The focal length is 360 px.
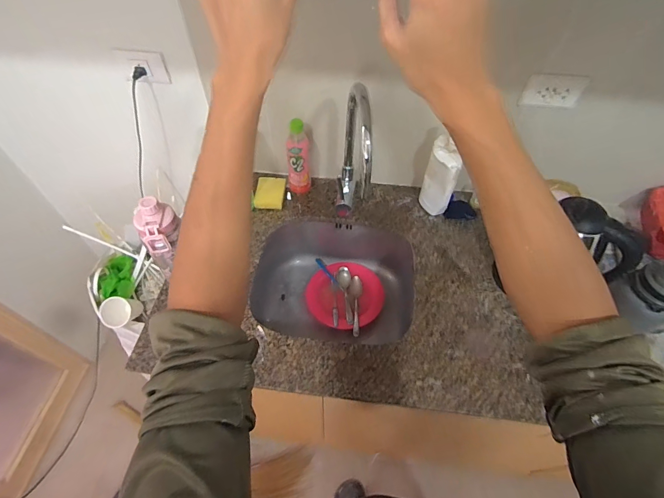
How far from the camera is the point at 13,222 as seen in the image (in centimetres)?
121.3

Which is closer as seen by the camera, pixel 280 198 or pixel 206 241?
pixel 206 241

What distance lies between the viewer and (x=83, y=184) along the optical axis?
1337mm

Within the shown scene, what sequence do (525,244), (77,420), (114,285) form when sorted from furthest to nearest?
(77,420) > (114,285) > (525,244)

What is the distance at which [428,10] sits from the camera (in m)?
0.27

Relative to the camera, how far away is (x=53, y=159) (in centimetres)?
126.3

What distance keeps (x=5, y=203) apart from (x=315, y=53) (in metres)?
1.15

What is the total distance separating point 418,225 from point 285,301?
44.2 centimetres

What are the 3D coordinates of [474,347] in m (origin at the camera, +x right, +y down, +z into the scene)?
(0.298, 0.206, 0.744)

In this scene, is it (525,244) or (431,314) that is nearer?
(525,244)

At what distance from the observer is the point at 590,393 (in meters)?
0.28

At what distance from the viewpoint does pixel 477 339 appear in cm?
75.3

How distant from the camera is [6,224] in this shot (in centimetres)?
119.0

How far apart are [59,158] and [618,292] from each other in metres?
1.65

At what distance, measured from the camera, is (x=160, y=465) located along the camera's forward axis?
0.832 ft

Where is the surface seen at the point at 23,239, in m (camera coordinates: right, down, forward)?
(-1.082, -0.032, 1.248)

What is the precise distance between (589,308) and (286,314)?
813mm

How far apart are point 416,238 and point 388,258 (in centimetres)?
14.8

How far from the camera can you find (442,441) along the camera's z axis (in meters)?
1.19

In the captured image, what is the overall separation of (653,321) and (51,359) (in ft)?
6.19

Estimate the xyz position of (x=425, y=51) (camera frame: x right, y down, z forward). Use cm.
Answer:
(7.7, -16.2, 29.3)

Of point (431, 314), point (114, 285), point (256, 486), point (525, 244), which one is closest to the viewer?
point (525, 244)
